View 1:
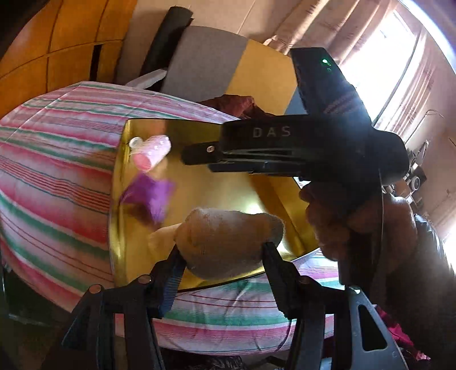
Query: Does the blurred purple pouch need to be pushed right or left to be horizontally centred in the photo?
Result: right
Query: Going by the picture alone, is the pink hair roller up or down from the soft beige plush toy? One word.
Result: up
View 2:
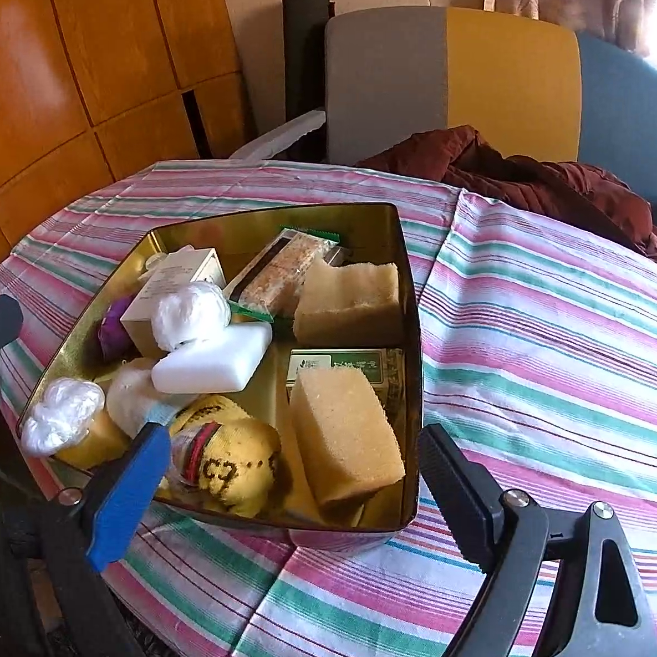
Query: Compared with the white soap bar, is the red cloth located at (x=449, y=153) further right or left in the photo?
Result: right
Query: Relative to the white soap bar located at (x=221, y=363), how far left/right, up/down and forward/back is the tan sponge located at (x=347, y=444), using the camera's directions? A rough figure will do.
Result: right by 65 millimeters, down by 30 millimeters and back by 53 millimeters
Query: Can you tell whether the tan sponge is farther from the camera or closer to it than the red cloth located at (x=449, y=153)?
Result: closer
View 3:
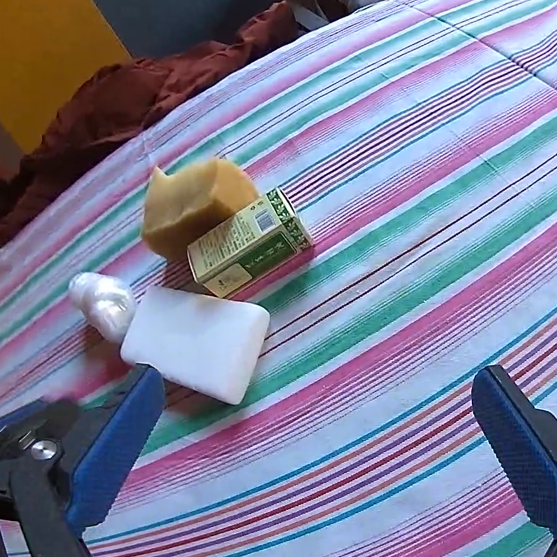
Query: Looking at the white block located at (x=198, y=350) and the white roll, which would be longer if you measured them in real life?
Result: the white block
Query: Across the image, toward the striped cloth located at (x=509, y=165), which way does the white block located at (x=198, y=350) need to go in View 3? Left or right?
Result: right
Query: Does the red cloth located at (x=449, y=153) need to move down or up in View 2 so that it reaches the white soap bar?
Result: down
